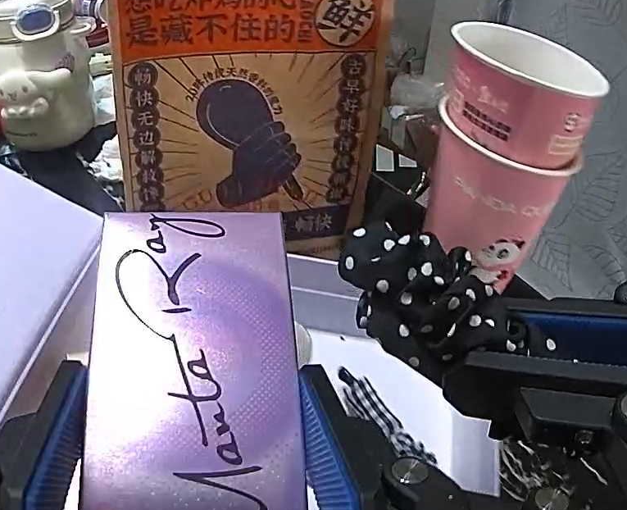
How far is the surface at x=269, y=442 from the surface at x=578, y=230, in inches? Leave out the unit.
30.5

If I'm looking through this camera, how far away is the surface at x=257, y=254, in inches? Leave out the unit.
5.1

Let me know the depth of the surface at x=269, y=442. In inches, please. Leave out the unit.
4.1

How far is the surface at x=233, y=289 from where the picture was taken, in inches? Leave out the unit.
4.9

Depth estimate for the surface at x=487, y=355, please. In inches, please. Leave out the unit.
4.4

